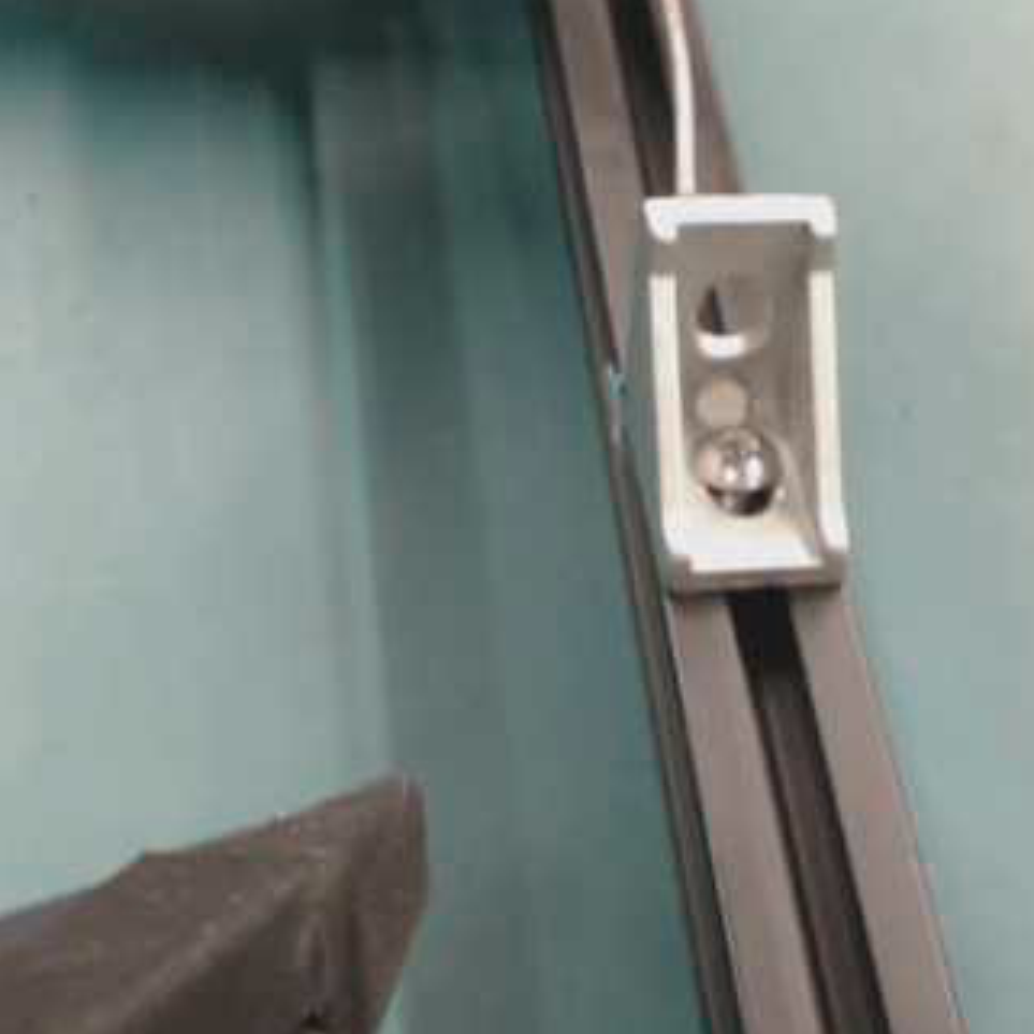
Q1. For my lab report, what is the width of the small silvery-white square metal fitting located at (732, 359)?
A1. I'd estimate 2.1 cm.

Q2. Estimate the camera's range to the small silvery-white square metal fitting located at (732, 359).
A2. 21.2 cm, roughly.

